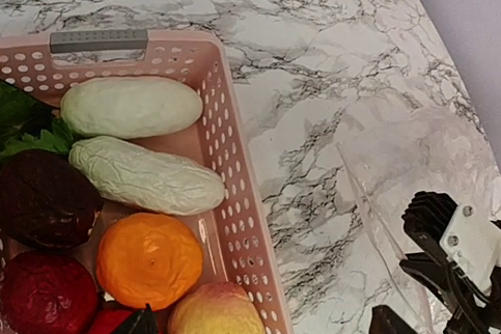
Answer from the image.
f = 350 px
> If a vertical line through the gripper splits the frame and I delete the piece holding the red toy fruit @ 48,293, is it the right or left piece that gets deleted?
Left
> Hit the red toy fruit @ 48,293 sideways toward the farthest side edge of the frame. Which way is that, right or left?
Right
